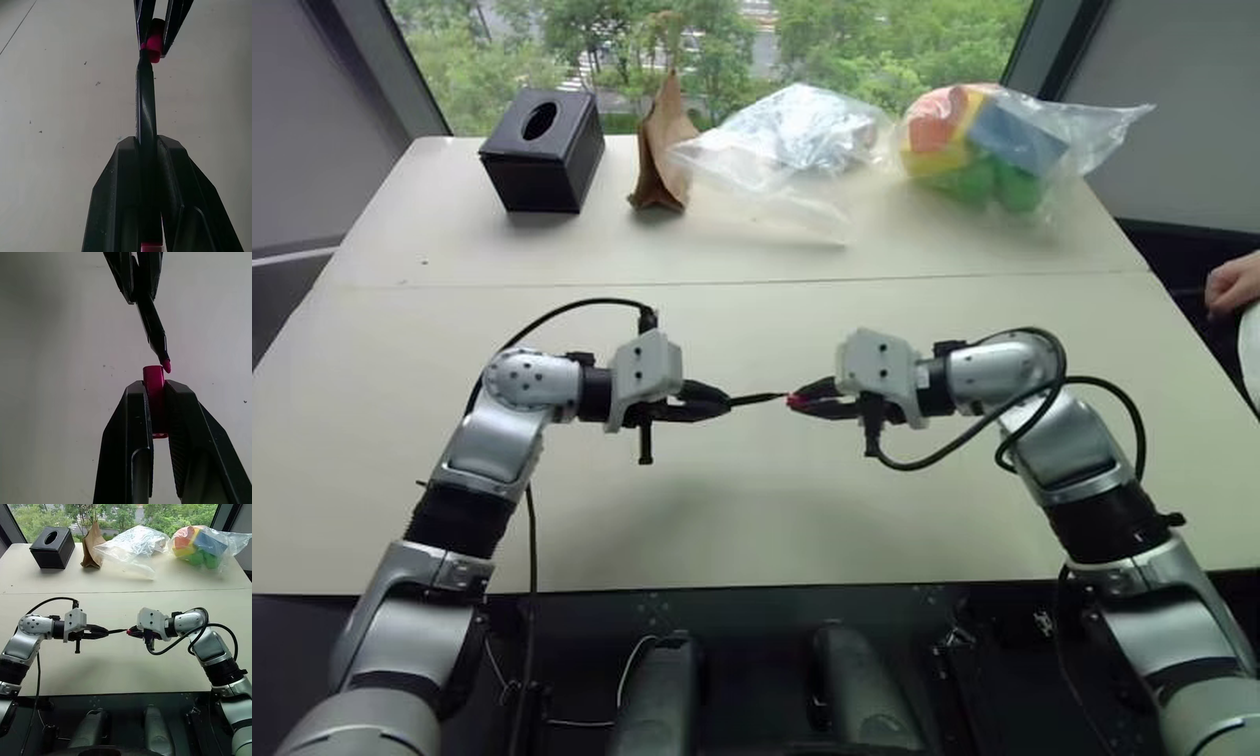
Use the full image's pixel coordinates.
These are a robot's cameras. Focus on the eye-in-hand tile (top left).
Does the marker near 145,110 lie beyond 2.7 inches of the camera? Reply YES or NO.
YES

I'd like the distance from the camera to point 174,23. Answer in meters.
Close to 0.113 meters.

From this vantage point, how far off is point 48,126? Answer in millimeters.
That's 188 millimeters.

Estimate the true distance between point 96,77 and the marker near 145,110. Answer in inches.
Approximately 5.1 inches.

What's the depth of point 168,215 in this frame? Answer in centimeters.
I'd estimate 6.7 centimeters.

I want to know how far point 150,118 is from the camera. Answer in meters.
Approximately 0.094 meters.

